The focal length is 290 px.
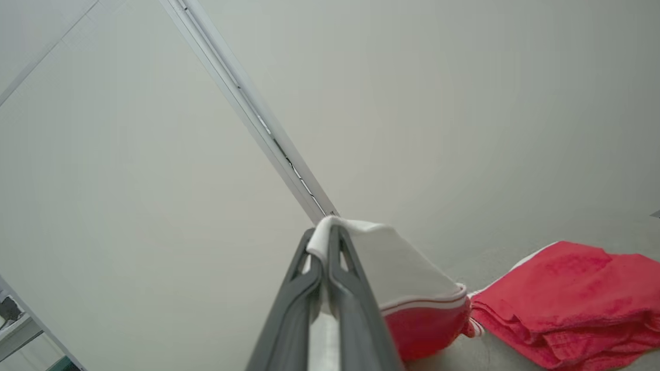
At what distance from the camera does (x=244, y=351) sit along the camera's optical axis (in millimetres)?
787

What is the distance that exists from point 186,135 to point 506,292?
0.661m

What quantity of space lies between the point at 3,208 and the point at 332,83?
934mm

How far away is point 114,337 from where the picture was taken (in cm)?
80.0

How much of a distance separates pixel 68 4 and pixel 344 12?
0.602 m

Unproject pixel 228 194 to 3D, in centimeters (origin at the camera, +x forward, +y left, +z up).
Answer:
(68.3, 24.3, -2.3)

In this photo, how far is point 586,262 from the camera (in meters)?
0.299

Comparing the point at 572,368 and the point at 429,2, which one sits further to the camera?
the point at 429,2

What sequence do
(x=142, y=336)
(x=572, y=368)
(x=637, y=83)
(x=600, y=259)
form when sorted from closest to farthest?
(x=572, y=368) → (x=600, y=259) → (x=637, y=83) → (x=142, y=336)

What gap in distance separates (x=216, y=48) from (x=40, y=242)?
2.349 feet

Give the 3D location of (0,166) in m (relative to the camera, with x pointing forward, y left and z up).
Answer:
(0.682, 0.853, 0.050)

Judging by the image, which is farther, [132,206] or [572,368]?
[132,206]

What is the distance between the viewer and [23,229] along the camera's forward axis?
28.56 inches

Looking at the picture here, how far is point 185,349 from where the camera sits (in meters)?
0.803

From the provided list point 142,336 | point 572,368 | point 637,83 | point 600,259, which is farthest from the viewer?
point 142,336

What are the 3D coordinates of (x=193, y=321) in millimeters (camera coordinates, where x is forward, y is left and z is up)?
(778, 379, -378)

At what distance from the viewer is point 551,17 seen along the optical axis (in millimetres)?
570

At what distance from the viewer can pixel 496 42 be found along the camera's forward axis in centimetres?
59.2

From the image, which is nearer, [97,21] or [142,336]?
[97,21]

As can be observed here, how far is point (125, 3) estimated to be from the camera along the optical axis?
0.584 metres

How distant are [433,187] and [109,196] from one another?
793 millimetres

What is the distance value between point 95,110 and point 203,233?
38.1 cm

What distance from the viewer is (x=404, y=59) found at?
24.30 inches
